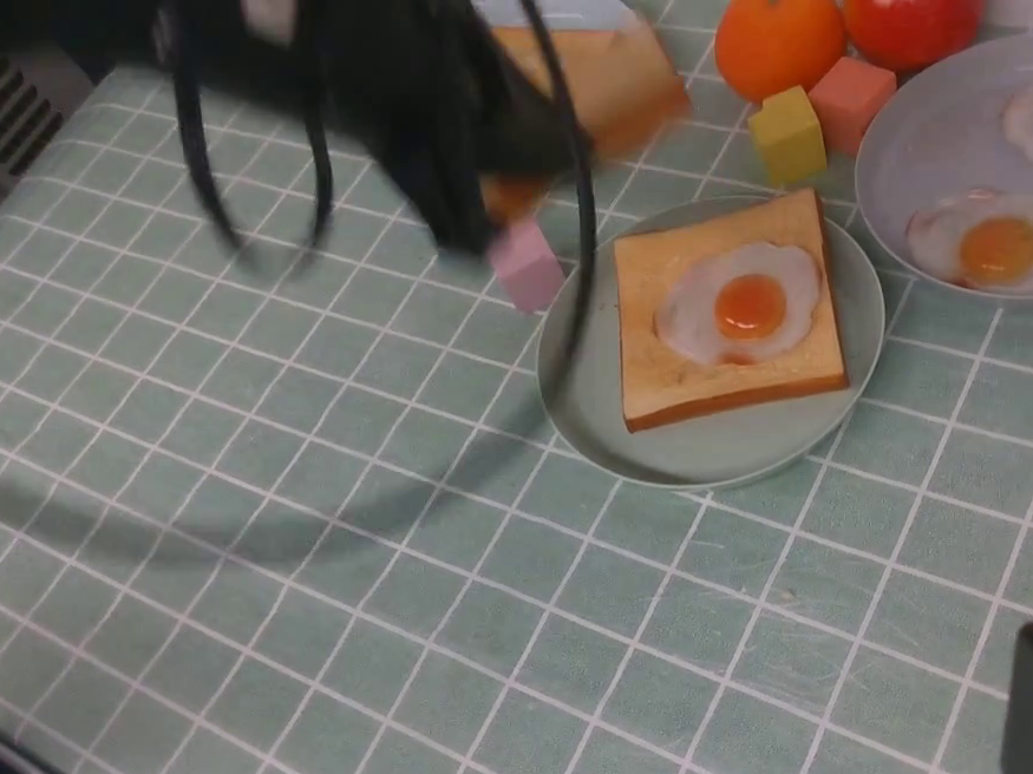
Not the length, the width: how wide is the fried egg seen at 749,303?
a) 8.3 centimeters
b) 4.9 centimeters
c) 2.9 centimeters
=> a)
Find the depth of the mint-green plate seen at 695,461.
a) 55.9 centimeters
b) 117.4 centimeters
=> a)
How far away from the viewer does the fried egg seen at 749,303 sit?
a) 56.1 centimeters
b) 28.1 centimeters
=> a)
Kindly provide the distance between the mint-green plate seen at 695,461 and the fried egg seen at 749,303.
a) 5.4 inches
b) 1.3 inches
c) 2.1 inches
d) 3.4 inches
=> d)
